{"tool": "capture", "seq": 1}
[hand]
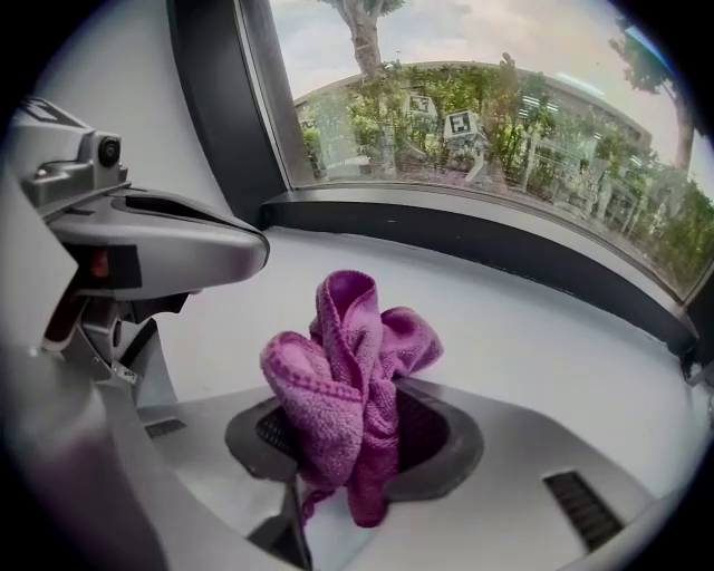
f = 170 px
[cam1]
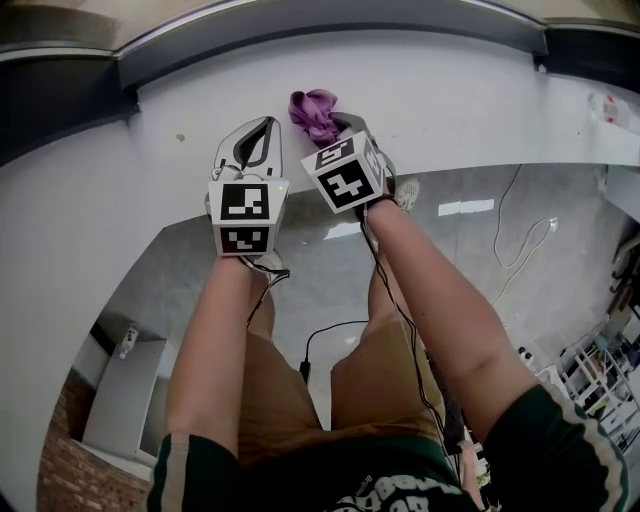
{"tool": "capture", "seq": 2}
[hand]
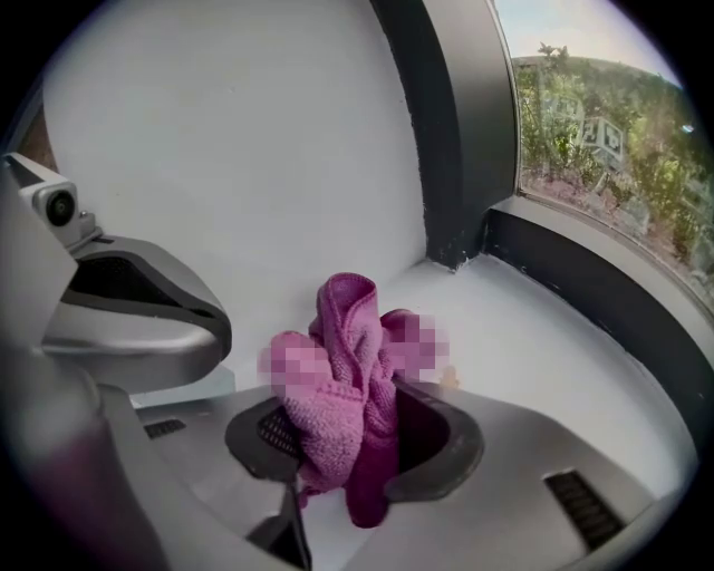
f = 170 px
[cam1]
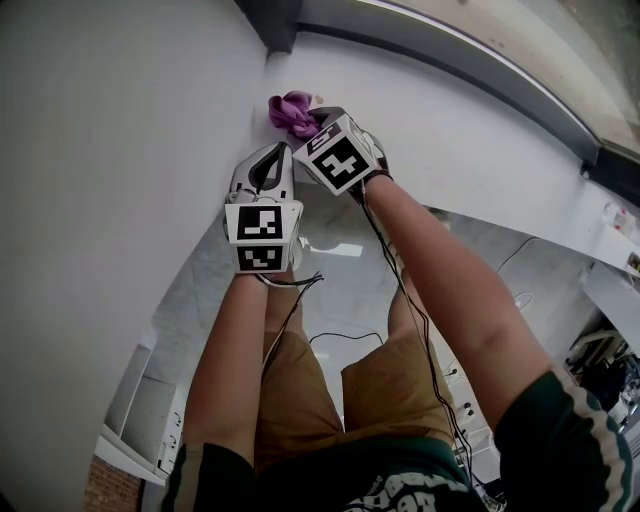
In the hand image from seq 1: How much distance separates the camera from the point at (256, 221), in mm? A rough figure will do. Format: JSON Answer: {"value_mm": 298}
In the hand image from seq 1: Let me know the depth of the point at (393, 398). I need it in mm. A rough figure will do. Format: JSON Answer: {"value_mm": 73}
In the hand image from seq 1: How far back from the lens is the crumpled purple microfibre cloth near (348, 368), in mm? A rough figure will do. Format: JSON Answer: {"value_mm": 72}
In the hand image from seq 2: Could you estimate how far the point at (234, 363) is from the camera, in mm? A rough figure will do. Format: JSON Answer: {"value_mm": 149}
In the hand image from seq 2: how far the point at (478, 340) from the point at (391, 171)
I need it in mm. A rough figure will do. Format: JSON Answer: {"value_mm": 148}
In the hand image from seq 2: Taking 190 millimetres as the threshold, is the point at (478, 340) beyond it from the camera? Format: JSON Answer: {"value": false}
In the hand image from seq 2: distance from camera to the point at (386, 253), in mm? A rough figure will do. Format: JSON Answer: {"value_mm": 161}
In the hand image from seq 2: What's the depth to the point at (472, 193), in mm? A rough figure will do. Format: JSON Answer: {"value_mm": 109}
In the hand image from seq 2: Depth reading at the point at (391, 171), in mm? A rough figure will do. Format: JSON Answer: {"value_mm": 118}
